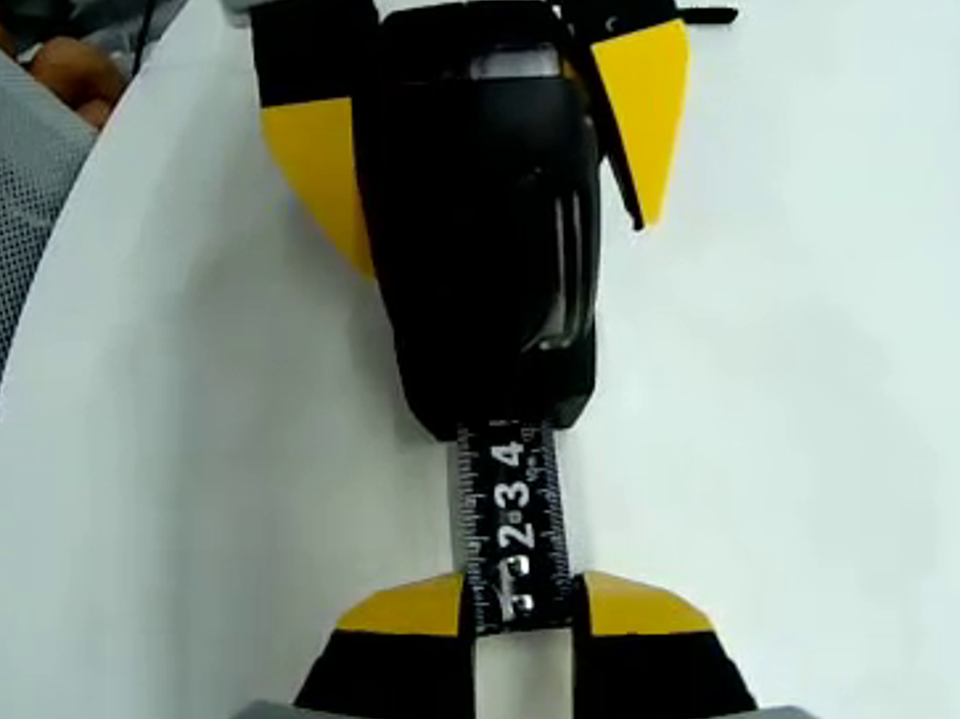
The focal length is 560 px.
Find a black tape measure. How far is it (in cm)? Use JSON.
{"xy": [517, 574], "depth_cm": 11.4}
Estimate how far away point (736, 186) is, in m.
0.185
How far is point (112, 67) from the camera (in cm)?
65.7
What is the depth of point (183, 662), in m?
0.108
